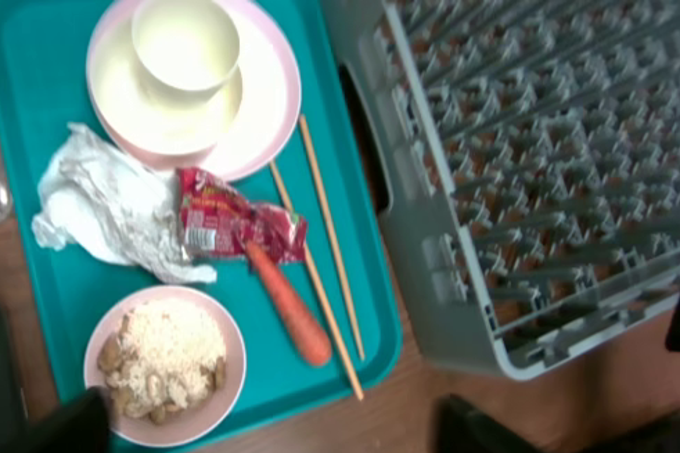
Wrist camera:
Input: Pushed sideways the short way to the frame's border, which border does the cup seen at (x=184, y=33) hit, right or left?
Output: left
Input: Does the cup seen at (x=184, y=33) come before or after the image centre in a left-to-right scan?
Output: before
